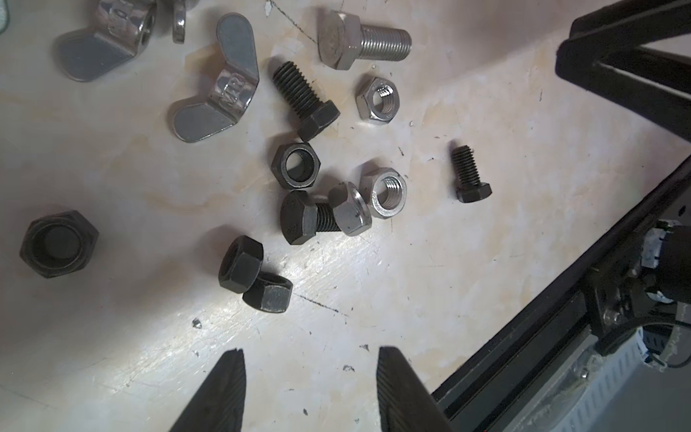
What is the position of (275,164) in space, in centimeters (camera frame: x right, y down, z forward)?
(-3.3, -2.3, 14.8)

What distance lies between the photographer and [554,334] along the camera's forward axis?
28.8 centimetres

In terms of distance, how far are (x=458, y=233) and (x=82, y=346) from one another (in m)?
0.209

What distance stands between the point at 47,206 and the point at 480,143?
0.782 feet

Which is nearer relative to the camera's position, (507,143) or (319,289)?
(319,289)

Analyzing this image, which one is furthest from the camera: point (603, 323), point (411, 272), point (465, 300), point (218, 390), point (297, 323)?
point (603, 323)

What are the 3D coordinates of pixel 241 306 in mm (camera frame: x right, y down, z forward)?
(-50, 40, 156)

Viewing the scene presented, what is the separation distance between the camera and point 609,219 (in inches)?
12.76

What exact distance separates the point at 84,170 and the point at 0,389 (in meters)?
0.081

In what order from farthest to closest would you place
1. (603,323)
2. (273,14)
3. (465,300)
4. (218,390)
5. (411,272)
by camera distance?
(603,323), (465,300), (411,272), (273,14), (218,390)

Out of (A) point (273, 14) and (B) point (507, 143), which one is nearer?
(A) point (273, 14)

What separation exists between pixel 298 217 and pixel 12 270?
0.361 ft

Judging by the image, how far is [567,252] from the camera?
294 mm

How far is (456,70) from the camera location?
0.695 ft

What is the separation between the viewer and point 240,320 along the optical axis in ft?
0.513

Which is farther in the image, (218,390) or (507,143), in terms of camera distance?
(507,143)

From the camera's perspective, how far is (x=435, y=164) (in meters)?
0.211

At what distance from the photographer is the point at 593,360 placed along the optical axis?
0.311m

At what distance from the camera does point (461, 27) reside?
8.27 inches

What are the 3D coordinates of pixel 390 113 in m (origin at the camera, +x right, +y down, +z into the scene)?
(0.023, -0.052, 0.178)

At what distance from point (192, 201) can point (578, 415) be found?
13.46 inches

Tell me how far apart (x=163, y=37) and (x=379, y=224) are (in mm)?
139

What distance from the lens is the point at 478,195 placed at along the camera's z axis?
209 mm
